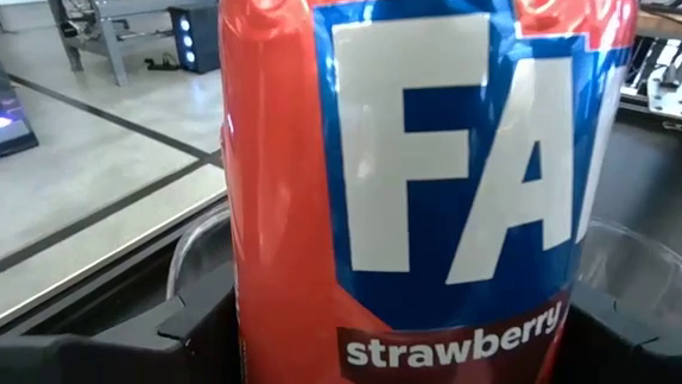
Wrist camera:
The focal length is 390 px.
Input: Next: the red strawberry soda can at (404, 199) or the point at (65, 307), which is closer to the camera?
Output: The red strawberry soda can at (404, 199)
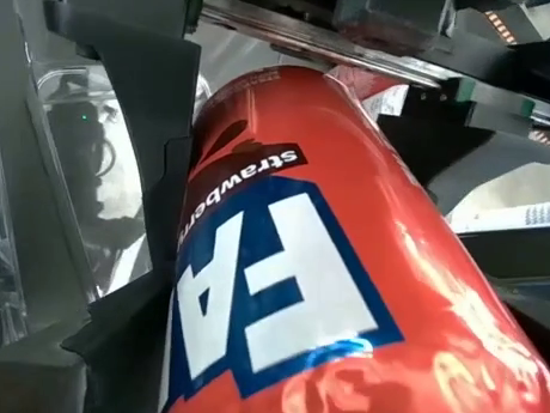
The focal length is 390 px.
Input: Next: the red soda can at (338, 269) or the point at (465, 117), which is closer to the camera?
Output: The red soda can at (338, 269)
